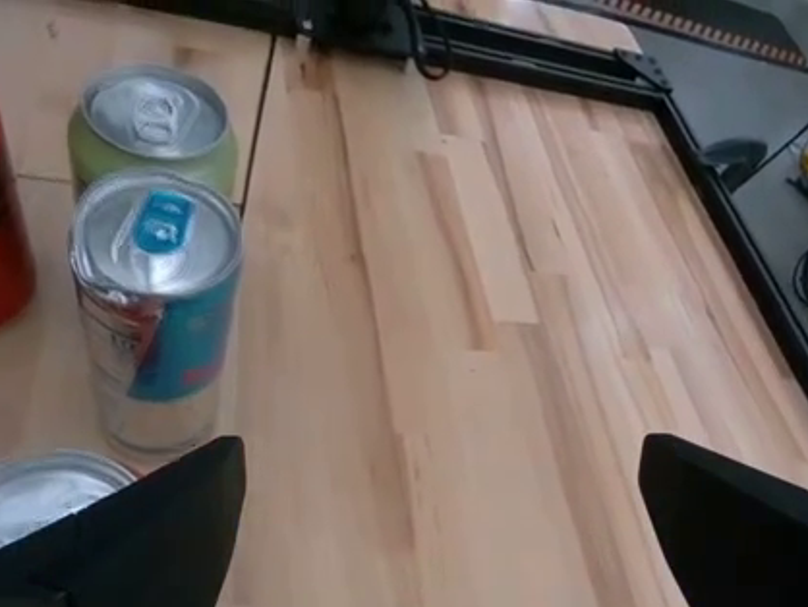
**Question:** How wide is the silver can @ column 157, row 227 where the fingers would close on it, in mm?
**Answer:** 48 mm

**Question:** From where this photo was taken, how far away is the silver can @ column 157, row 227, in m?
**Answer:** 0.199 m

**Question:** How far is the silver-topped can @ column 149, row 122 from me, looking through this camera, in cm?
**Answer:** 23.7 cm

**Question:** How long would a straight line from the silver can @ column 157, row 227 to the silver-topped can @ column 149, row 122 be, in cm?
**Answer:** 6.2 cm

